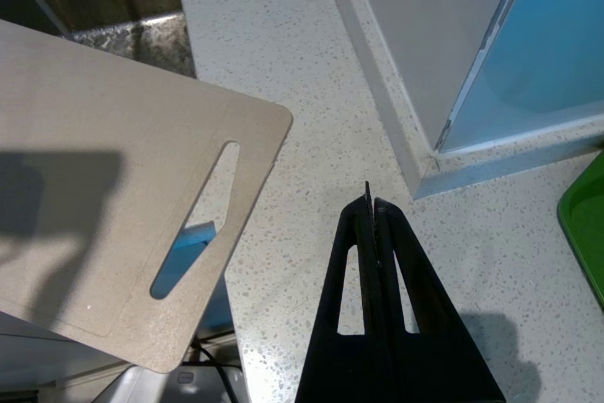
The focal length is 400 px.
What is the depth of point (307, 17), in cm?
45.0
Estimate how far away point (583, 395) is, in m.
0.30
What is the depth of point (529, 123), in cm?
34.1
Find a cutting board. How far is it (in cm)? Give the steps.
Position in the image: (83, 135)
Opposite edges: (37, 324), (119, 57)
Size in the image = √((119 − 37)² + (324 − 57)²) = 279 px
True size ≈ 25.2 cm
Depth = focal length × true size / size in the image = 400 × 25.2 / 279 = 36.1 cm
